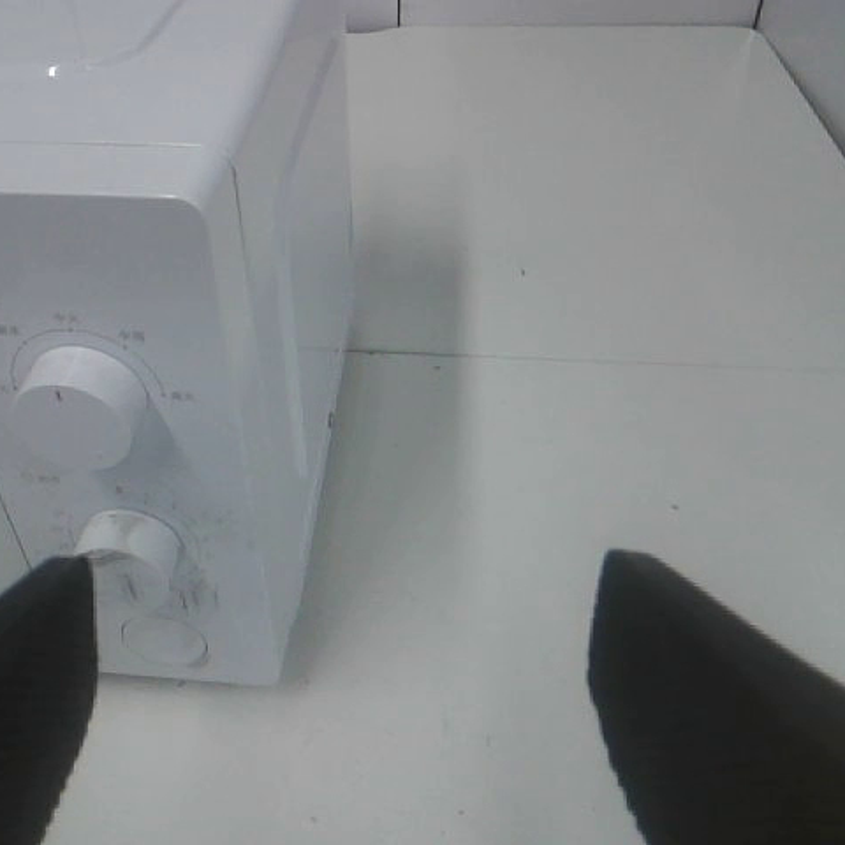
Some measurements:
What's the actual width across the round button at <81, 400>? Roughly 36 mm.
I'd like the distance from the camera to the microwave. Approximately 241 mm.
